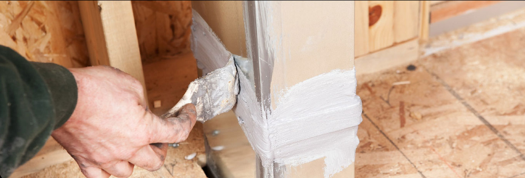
3D distance between the point at column 20, row 70 and the putty knife at column 211, row 93 = 25.3 cm.
3D distance between the point at column 40, row 115 and the point at column 316, row 44 = 31.9 cm.
the putty knife camera distance = 99.8 cm.
